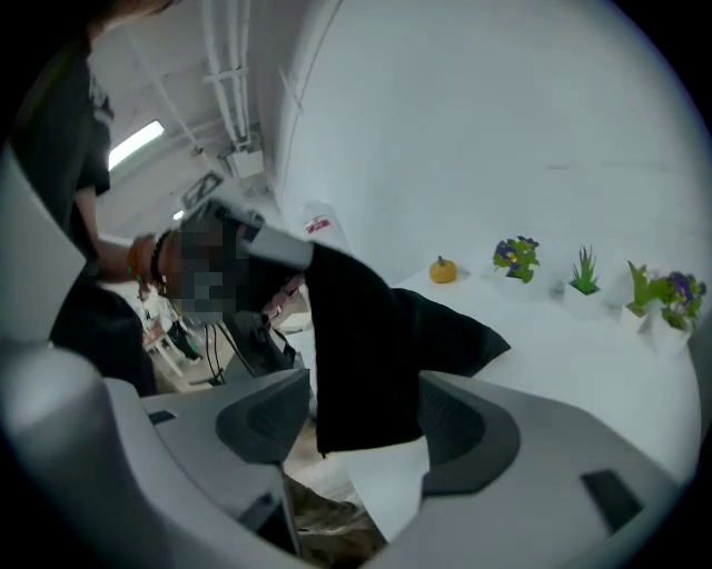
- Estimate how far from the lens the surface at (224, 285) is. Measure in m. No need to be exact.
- roughly 0.14 m
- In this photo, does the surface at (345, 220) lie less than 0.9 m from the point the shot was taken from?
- no
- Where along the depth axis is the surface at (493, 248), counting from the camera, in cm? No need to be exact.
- roughly 43 cm
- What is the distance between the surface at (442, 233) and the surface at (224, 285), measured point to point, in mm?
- roughly 656 mm
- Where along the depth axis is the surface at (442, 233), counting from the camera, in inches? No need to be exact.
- roughly 23 in
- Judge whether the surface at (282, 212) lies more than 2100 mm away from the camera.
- yes
